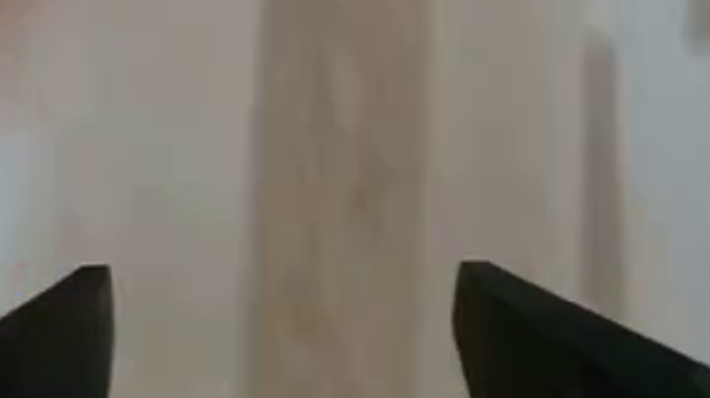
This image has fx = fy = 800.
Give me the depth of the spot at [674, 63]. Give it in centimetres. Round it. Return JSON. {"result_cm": 24}
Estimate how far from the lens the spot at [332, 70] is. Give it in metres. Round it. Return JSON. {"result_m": 0.21}
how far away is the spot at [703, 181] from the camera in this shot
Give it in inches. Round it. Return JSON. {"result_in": 9}
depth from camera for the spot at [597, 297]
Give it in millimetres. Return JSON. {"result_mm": 227}
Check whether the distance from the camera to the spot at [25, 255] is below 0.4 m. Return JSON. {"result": true}
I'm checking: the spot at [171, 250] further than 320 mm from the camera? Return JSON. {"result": false}
